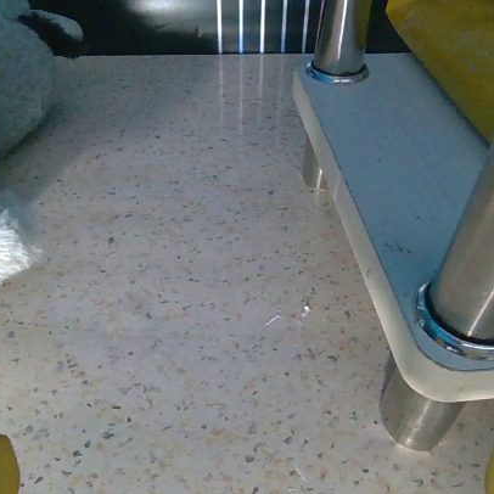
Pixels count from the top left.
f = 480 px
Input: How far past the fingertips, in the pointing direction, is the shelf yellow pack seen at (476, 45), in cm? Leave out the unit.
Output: 16.2
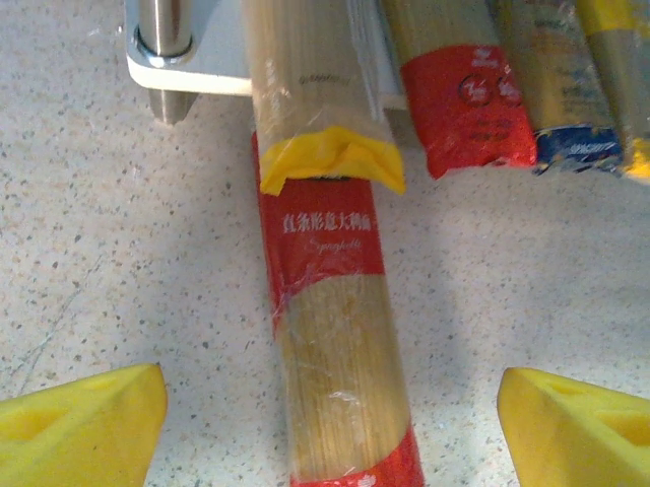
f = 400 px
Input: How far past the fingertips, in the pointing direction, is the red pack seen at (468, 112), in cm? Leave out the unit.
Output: 17.1
